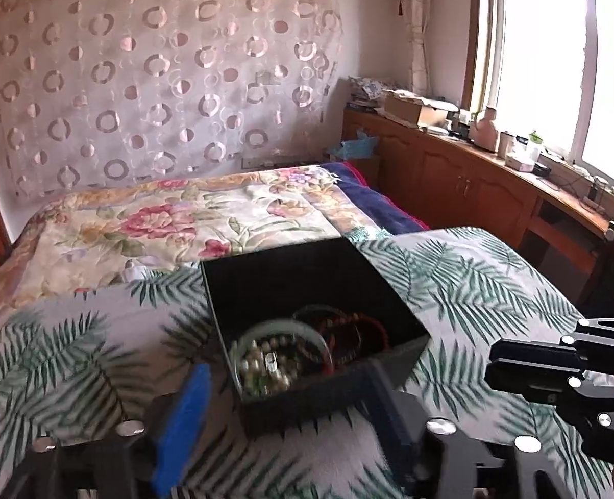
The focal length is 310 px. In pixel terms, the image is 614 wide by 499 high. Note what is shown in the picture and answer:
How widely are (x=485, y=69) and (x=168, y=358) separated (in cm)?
221.6

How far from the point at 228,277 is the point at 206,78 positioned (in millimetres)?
1863

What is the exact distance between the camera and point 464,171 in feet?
4.508

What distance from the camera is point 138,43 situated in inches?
52.95

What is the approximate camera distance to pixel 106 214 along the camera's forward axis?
101.0 cm

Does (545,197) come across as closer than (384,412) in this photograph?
No

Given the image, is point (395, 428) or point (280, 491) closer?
point (395, 428)

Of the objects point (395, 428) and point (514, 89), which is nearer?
point (395, 428)

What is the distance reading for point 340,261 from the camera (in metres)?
0.276

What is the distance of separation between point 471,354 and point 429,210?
60.12 inches

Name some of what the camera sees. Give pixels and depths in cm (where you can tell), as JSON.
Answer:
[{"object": "green bangle", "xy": [284, 330]}, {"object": "pearl string", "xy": [266, 374]}, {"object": "red beaded bracelet", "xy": [358, 330]}, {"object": "black open box", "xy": [394, 313], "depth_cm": 22.1}, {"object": "floral quilt", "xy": [195, 226], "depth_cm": 96.6}]

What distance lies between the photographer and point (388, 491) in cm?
14.7

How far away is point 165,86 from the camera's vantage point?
1570 millimetres

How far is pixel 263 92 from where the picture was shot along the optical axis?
184.8 cm

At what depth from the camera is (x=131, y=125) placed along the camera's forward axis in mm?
1593

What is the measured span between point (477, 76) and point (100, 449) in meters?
2.199

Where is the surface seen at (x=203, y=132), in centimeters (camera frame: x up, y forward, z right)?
(76.2, 183.2, -63.9)

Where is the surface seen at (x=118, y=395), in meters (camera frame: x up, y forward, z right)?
(-0.104, 0.183, -0.139)
